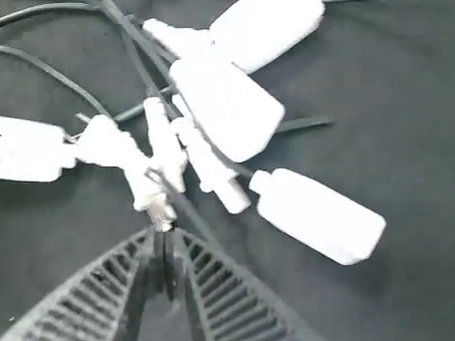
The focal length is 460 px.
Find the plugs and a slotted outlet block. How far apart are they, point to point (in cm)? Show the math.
Plugs: pixel (164, 138), depth ≈ 22.4 cm
Slotted outlet block: pixel (3, 147), depth ≈ 22.3 cm
Difference across the image ≈ 7.8 cm
Depth difference = 22.4 − 22.3 = 0.1 cm
Total distance = √(difference across the image² + depth difference²) = √(7.8² + 0.1²) = 7.8 cm
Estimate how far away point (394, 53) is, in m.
0.23
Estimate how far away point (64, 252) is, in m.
0.23
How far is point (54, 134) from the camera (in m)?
0.23
